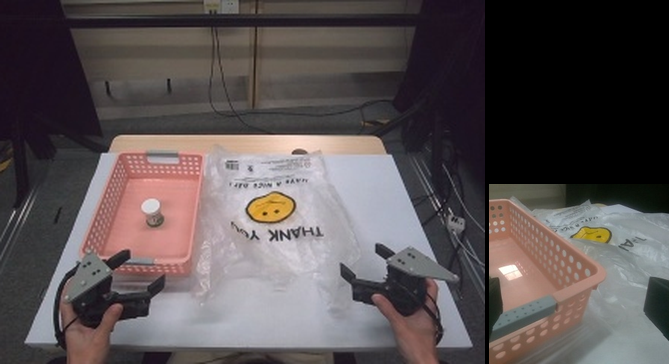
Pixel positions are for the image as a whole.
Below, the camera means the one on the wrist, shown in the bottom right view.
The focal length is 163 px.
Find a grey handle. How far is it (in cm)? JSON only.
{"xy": [523, 314], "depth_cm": 11.4}
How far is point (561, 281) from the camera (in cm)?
23.3
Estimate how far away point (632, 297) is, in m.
0.252
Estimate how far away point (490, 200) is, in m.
0.324
